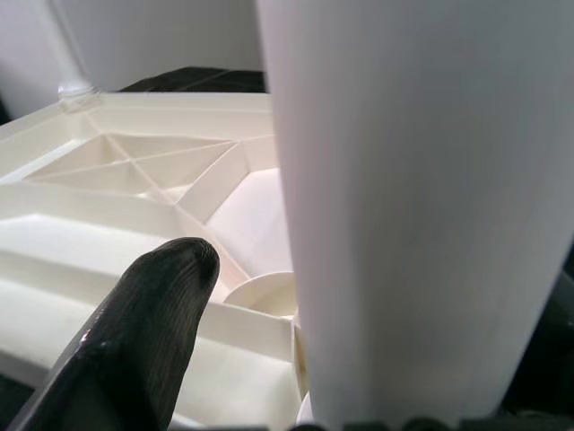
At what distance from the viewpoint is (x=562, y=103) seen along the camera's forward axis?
44mm

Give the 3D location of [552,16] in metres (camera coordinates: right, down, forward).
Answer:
(0.030, -0.022, 0.040)

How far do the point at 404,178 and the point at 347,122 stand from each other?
0.44 inches

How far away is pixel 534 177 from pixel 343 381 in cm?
4.8

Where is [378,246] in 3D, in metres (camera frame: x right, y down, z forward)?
(0.015, 0.006, 0.057)

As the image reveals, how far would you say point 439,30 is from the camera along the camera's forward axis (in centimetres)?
4.2

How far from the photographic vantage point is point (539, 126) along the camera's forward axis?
46 mm

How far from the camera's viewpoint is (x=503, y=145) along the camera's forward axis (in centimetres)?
4.7

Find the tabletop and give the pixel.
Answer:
[116,180]

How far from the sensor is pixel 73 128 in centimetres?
39.1

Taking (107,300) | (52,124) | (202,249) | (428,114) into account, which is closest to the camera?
(428,114)

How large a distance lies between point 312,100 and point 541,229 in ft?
0.13

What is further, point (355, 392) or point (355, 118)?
point (355, 392)

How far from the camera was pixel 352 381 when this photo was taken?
68mm

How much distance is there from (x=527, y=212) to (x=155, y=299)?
63 millimetres

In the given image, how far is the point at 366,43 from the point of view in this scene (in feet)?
0.14

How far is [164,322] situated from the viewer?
6.7 centimetres

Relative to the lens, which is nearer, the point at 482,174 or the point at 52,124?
the point at 482,174
